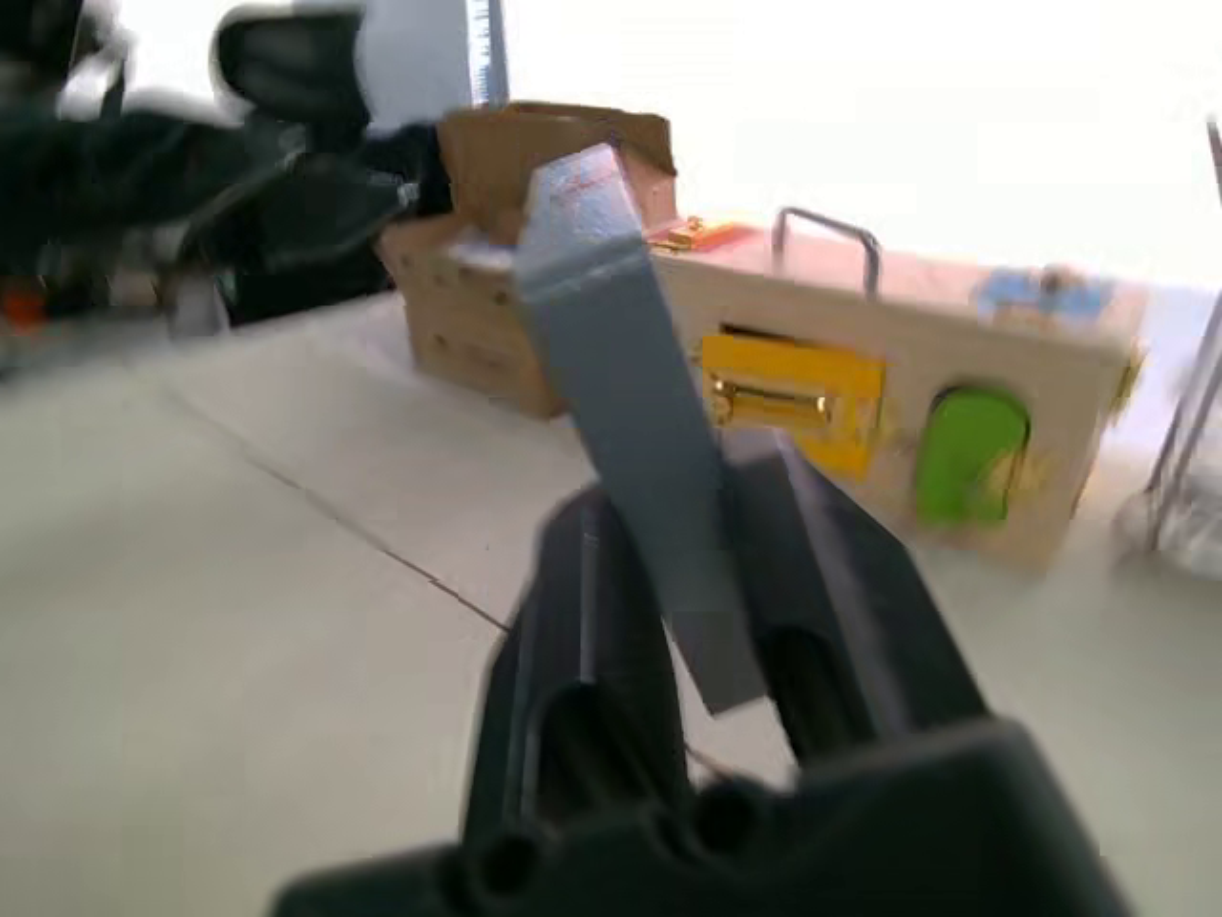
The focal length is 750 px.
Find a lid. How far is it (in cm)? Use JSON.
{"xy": [613, 375], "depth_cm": 8.1}
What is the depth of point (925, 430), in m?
0.419
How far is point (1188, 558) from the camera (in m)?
0.407
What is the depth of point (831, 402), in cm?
44.3
